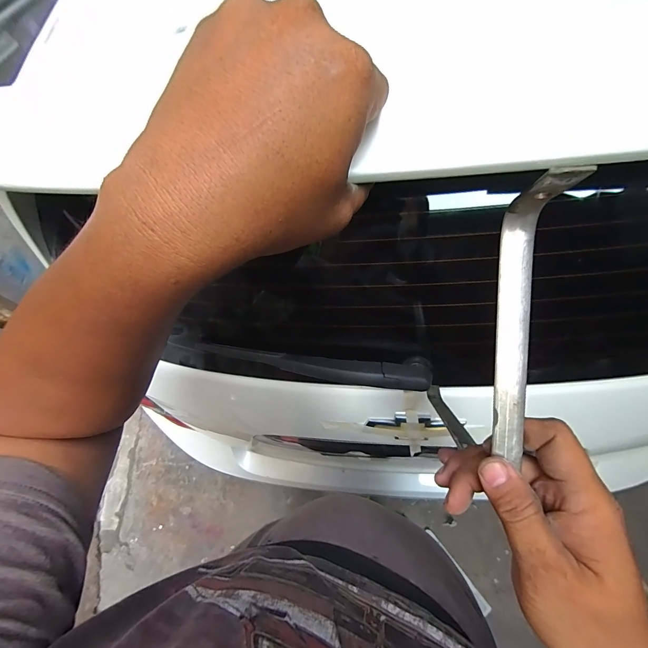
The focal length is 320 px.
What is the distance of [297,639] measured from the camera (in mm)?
199

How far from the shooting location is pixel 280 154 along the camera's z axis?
0.405 ft

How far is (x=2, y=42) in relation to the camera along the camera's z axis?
0.65 meters

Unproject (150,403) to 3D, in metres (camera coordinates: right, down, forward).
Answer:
(-0.415, 0.192, 0.770)

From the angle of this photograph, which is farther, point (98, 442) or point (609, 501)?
point (98, 442)

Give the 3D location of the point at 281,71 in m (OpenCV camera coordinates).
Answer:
(-0.016, -0.093, 0.118)

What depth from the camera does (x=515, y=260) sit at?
0.20 meters

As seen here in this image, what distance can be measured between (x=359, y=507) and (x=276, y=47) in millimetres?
442

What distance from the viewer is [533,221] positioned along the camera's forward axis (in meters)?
0.20

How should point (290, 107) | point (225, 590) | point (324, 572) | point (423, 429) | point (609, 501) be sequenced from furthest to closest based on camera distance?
point (423, 429), point (324, 572), point (225, 590), point (609, 501), point (290, 107)

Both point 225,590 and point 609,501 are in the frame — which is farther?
point 225,590

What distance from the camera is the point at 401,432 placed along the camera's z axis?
53.5 centimetres

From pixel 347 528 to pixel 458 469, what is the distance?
17.4 centimetres

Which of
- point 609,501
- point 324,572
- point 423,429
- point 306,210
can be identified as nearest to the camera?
point 306,210

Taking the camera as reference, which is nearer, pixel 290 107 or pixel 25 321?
pixel 290 107

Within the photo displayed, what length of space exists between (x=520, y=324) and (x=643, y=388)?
440 millimetres

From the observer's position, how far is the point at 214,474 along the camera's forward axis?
4.906ft

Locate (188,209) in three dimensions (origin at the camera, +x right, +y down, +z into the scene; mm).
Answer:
(-52, -44, 123)

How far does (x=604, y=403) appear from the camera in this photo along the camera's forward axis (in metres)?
0.48

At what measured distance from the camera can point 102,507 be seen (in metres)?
1.47

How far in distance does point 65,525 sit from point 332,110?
0.27 m

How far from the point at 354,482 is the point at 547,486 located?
73.5 cm

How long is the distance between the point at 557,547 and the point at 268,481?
814mm
